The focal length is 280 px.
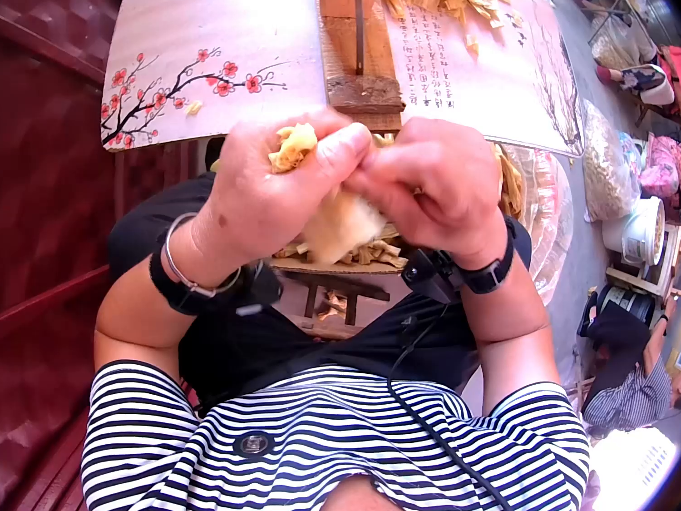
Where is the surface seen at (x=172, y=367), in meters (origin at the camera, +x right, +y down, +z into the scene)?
(-0.183, 0.131, 0.253)

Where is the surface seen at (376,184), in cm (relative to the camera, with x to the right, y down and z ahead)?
(2.0, -3.8, 14.9)

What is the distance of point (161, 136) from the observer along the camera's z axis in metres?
0.20

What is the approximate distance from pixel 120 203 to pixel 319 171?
1.254ft

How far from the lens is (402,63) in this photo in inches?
8.29

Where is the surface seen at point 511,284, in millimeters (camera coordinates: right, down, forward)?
(168, 31, 234)

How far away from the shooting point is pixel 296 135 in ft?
0.38

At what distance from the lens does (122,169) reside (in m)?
0.32

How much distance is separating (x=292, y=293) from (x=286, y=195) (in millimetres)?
624

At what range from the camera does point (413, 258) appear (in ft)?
0.81

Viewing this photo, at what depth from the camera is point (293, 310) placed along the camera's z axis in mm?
720

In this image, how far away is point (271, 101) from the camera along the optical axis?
20.6cm

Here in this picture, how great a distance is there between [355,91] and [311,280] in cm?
57.3

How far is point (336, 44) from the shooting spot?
0.592 feet

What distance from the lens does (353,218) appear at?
6.01 inches
